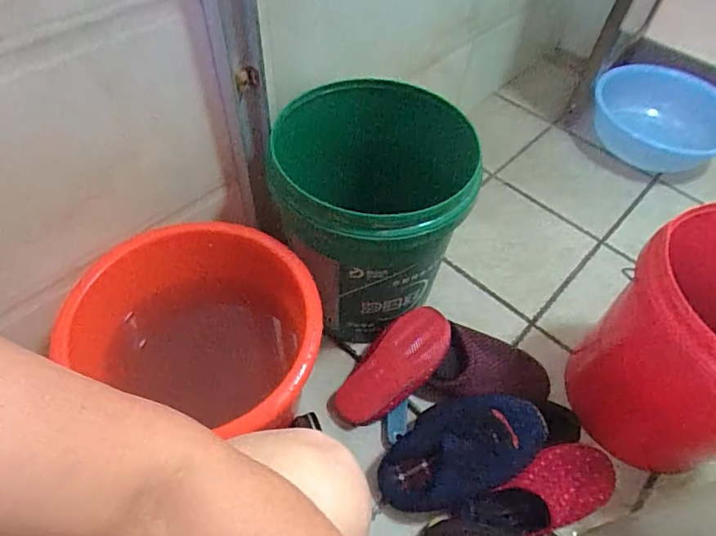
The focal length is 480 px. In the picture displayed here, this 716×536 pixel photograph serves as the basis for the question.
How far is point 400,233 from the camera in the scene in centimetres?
63.2

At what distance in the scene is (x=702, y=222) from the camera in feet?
2.091

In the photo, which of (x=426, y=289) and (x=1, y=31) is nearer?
(x=1, y=31)

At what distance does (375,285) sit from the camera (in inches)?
29.25

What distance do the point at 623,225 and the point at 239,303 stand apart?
889 millimetres

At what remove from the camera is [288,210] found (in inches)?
26.33

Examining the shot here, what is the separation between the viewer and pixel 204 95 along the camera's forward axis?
668 millimetres

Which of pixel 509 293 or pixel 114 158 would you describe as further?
pixel 509 293

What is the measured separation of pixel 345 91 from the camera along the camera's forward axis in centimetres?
77.7

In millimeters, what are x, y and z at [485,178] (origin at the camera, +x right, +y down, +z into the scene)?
(320, -224, 1199)

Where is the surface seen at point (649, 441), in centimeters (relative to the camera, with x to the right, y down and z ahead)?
(47.4, 28.3, 78.0)

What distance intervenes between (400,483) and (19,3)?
0.765 metres

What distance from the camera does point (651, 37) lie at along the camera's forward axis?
1.462 meters

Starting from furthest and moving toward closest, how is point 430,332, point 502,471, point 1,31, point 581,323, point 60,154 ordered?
point 581,323 > point 430,332 > point 502,471 > point 60,154 > point 1,31

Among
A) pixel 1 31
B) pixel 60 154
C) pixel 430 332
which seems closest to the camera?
pixel 1 31

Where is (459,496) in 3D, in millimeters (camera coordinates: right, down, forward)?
(153, 344, 723)

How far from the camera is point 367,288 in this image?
75.3cm

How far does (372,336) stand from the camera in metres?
0.888

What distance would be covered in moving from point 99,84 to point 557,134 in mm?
1129

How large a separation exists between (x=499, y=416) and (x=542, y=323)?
296 millimetres

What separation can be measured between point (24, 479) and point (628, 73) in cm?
155.4

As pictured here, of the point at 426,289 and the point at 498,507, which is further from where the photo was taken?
the point at 426,289

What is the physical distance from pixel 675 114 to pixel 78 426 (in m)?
1.469
